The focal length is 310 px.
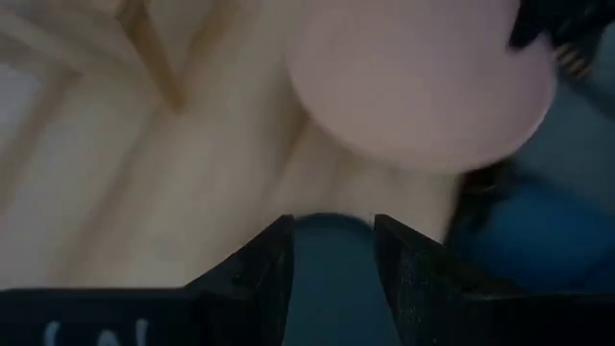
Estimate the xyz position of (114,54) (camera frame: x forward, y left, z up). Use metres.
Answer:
(0.295, 0.187, 0.117)

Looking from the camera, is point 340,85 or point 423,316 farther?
point 340,85

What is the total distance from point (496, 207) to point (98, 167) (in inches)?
16.47

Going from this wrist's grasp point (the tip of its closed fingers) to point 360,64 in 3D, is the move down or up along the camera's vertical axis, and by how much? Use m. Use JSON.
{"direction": "up", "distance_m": 0.110}

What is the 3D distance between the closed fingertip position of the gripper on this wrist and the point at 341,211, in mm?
243

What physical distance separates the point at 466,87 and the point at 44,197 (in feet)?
1.235

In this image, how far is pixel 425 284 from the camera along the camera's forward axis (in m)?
0.070

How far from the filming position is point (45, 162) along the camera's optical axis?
0.272 m

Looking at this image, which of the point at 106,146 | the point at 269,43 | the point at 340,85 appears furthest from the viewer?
the point at 269,43

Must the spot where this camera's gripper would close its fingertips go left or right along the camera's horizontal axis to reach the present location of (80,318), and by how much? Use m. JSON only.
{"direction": "left", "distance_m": 0.036}

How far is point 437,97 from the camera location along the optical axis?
0.255 meters

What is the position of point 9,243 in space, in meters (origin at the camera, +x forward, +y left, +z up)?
(0.259, 0.253, -0.056)

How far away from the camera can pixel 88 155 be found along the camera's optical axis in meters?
0.282

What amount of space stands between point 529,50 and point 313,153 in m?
0.213

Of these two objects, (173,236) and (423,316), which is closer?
(423,316)

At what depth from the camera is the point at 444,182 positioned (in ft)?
1.260

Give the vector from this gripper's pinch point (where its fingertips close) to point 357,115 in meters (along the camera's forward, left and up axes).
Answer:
(0.125, -0.026, 0.065)

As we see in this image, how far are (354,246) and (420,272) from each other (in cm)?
27.8

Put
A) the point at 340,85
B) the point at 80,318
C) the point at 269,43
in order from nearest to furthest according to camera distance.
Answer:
the point at 80,318 < the point at 340,85 < the point at 269,43

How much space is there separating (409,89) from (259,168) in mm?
166

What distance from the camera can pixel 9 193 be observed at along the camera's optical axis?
0.262m

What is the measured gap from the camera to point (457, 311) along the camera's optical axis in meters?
0.058

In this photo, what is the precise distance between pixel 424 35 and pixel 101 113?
11.91 inches

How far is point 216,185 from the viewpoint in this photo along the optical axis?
0.313m

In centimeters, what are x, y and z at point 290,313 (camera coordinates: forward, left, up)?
(31.9, 2.0, -14.1)

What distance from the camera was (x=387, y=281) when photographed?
92mm

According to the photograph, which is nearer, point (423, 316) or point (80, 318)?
point (80, 318)
